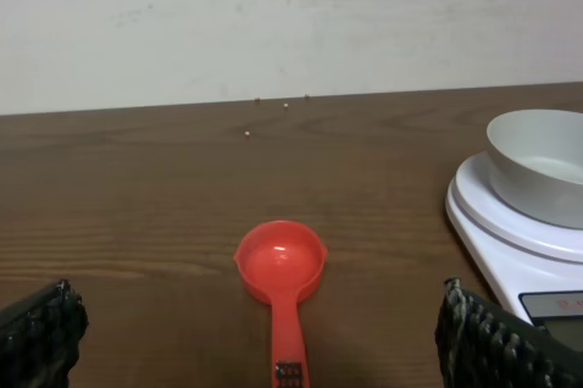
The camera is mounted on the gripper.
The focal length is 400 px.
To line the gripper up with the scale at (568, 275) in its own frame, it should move 20.6 centimetres right and 10.8 centimetres down.
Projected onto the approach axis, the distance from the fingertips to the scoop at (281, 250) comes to 17.8 centimetres.
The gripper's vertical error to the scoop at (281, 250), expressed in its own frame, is 11.9 centimetres down.
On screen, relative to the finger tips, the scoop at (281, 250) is higher.
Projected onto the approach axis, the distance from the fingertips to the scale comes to 13.6 centimetres.
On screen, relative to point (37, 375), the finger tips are higher.
